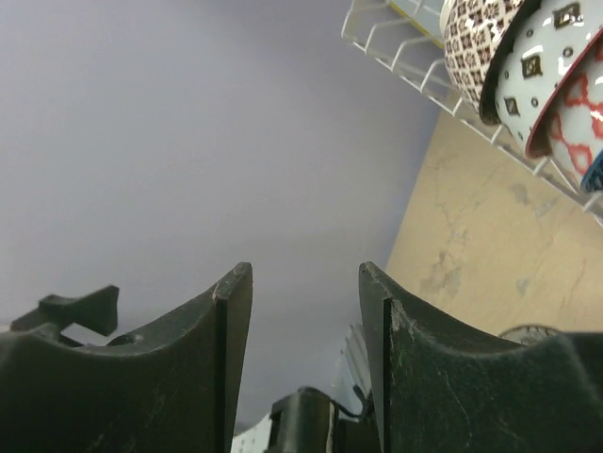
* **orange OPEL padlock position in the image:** Orange OPEL padlock not visible.
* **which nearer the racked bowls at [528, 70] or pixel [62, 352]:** Pixel [62, 352].
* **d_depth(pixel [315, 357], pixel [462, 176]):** 0.253 m.
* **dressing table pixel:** No dressing table in view.
